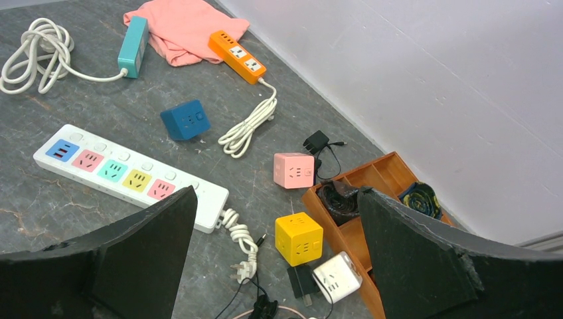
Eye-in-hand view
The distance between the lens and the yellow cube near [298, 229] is 0.455 m.
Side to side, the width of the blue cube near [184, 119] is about 0.077 m.
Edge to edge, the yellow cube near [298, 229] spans 0.083 m.
